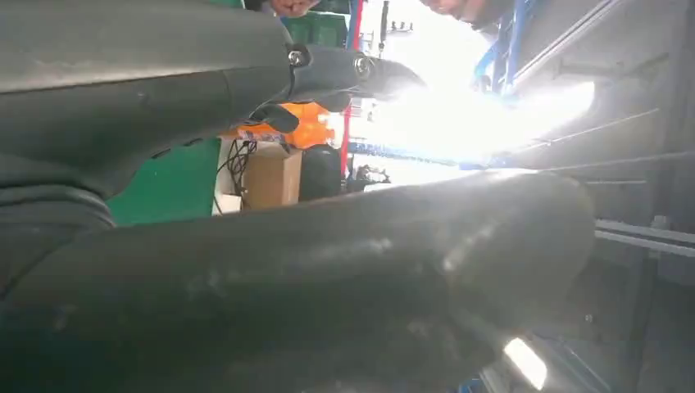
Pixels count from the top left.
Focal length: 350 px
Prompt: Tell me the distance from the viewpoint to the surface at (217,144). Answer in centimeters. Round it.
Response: 84 centimeters.

